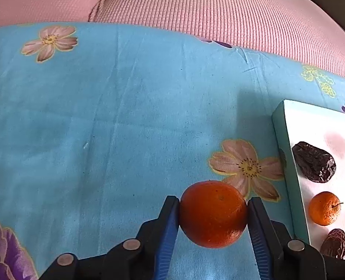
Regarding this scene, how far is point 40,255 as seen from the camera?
0.15 m

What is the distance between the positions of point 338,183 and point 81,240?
0.945 ft

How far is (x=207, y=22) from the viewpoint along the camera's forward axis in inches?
14.47

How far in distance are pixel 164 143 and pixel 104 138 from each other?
5.9 centimetres

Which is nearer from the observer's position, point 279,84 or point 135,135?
point 135,135

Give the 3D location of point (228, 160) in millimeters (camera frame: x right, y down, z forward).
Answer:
(57, 21, 224)

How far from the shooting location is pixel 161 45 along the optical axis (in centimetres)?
29.5

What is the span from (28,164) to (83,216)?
0.08m

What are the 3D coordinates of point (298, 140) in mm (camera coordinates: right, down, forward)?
(152, 1, 246)

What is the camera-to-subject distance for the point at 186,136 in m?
0.23

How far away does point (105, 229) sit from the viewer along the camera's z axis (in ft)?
0.56

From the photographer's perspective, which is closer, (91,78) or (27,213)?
(27,213)

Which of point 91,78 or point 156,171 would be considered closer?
point 156,171

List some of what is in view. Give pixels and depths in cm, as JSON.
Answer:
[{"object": "orange", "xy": [213, 214], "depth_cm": 10.4}, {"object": "cloth", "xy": [97, 123], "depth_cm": 22.2}]

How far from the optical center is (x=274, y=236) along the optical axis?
7.5 centimetres

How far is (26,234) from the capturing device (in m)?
0.15

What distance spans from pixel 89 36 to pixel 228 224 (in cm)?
30.2

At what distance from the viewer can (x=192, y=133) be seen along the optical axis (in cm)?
23.3
